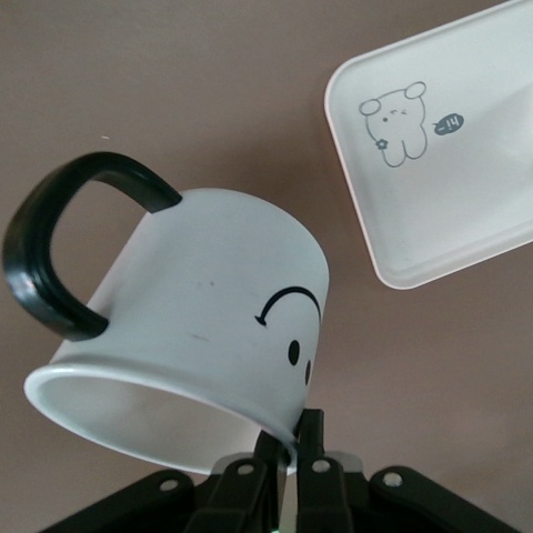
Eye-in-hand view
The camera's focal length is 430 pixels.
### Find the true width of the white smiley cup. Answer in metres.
0.094 metres, roughly.

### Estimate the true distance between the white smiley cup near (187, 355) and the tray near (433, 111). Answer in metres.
Around 0.331 metres, point to point.

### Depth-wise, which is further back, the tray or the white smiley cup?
I think the tray.

